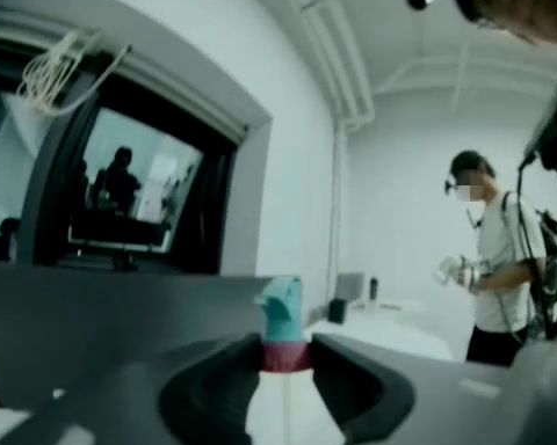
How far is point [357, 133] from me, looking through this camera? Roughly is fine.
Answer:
Looks like 206 centimetres.
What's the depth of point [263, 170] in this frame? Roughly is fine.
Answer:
Maybe 81 centimetres.
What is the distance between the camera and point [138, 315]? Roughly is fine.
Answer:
Estimated at 22 centimetres.
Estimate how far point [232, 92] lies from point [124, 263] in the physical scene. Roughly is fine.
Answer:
~97 centimetres
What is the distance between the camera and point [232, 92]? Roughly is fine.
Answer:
70 centimetres from the camera.
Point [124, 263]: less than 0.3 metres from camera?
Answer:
no
